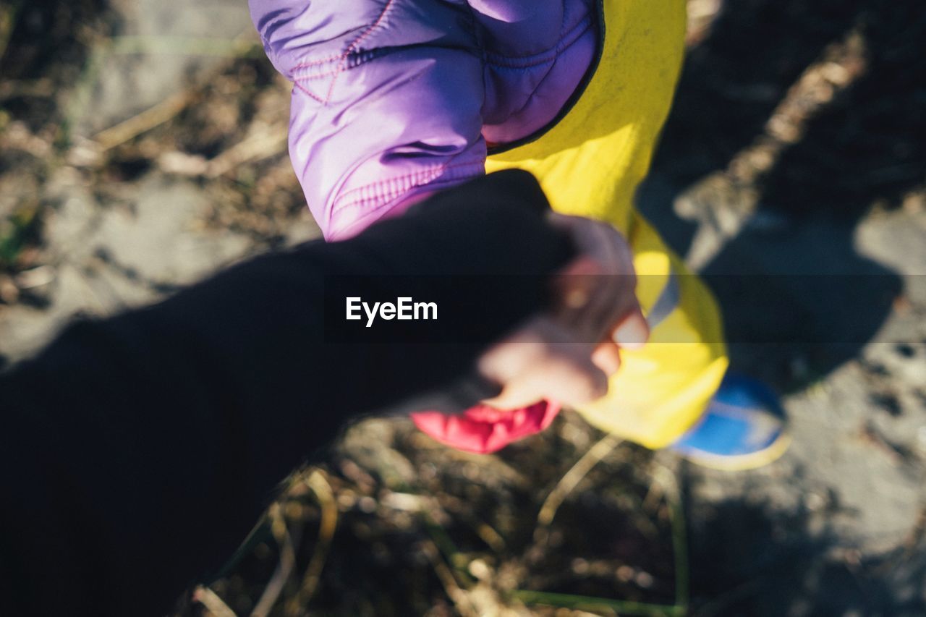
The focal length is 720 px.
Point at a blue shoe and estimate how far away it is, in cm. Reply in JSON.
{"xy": [737, 428], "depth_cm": 58.7}
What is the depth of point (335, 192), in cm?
35.1
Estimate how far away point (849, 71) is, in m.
0.65
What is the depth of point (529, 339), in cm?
31.3
